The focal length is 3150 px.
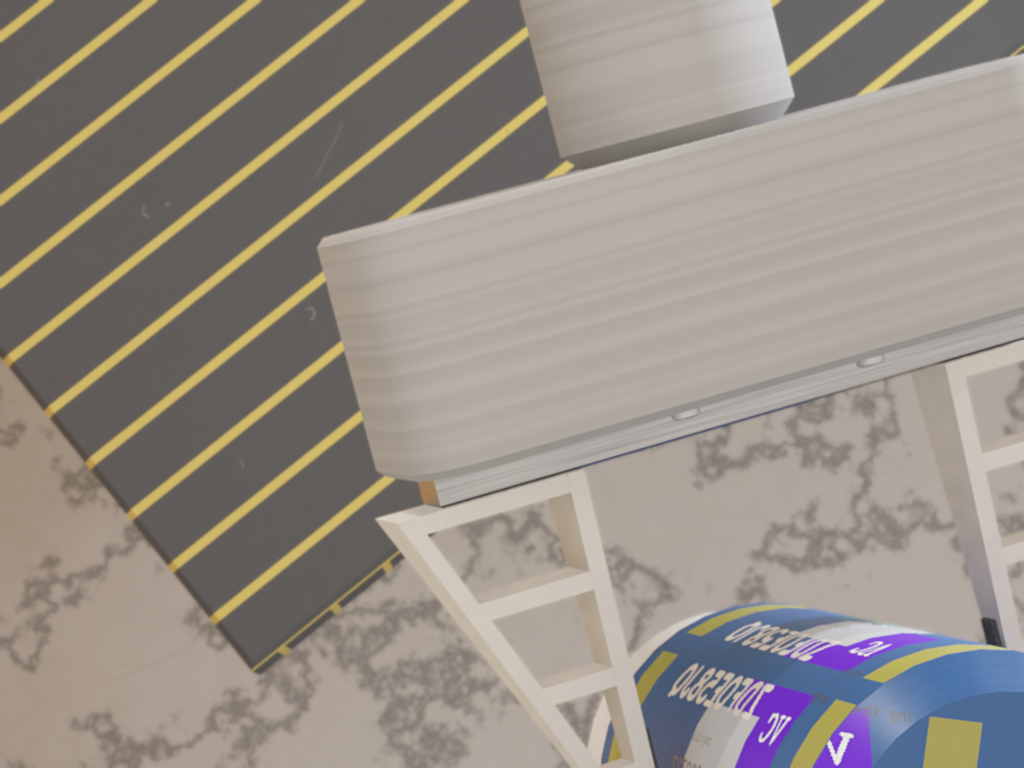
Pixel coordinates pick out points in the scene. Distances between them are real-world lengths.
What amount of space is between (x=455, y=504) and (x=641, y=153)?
67mm

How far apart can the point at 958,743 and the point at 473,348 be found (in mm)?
100

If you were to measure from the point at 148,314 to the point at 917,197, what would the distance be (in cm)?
36.6

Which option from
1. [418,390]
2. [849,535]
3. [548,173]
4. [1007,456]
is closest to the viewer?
[418,390]

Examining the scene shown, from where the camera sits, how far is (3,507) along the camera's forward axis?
5.394 feet

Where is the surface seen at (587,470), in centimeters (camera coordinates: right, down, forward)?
(3.9, 4.5, 164.5)

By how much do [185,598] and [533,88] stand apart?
0.818 metres

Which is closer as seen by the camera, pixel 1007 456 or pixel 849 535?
pixel 1007 456

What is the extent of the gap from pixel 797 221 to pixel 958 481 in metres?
0.063

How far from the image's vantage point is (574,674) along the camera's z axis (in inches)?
21.17

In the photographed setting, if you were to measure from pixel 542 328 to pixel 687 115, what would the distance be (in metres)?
0.044

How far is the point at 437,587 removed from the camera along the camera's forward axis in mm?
531

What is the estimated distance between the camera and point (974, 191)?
53.1 cm

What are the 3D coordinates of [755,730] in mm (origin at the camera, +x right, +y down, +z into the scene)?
(40, 57, 517)

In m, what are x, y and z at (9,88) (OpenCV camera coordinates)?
(-0.138, -0.081, 0.862)

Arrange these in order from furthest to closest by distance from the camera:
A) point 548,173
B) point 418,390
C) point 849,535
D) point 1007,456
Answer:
1. point 849,535
2. point 548,173
3. point 1007,456
4. point 418,390

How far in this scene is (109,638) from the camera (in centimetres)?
163.5

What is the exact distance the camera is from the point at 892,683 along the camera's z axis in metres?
0.489

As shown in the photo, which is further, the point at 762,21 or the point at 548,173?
the point at 548,173

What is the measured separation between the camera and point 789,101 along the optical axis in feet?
1.761

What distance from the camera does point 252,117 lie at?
86.1cm

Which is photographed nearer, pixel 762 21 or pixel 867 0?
pixel 762 21

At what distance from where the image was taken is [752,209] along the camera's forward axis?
0.521 metres
